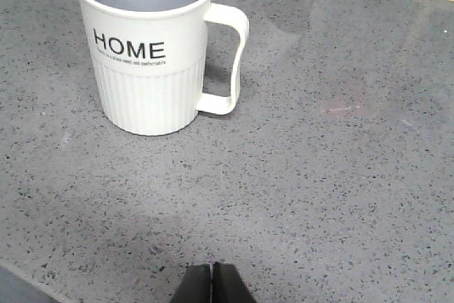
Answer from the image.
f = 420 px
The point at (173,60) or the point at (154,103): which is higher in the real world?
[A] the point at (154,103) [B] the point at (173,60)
[B] the point at (173,60)
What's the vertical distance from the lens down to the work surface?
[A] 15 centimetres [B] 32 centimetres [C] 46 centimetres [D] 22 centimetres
[D] 22 centimetres
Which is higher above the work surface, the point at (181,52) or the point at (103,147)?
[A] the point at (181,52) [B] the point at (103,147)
[A] the point at (181,52)
